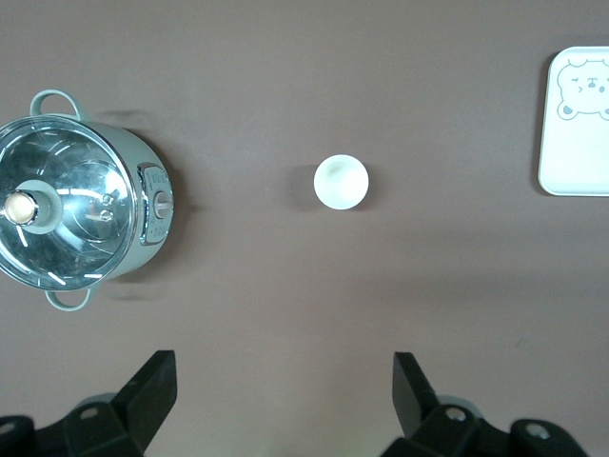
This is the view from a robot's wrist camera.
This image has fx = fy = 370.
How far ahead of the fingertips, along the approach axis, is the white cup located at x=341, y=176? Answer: 0.372 meters
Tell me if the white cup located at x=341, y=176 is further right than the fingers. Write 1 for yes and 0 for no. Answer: 1
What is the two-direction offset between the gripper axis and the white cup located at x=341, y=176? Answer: 0.057 meters to the right, 0.110 meters up
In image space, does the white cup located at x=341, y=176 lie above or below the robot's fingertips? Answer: above
